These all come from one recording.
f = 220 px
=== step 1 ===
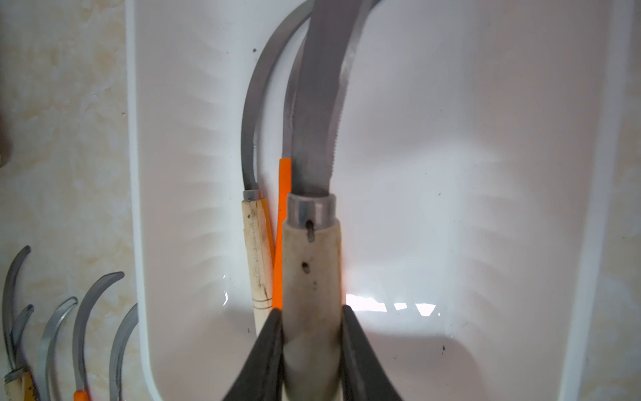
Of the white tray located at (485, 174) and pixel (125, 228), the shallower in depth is the white tray located at (485, 174).
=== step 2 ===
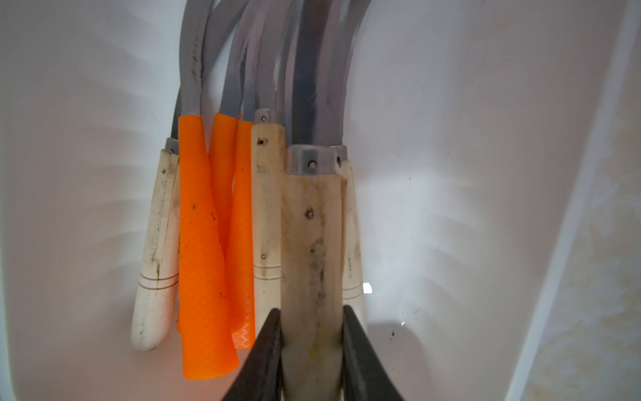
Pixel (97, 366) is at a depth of 13.7 centimetres.
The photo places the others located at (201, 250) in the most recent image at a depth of 13.4 centimetres.
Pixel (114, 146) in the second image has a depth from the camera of 14.0 centimetres.
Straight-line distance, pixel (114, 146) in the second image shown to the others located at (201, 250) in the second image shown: 8.2 centimetres.
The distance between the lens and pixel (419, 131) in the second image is 15.5 centimetres.
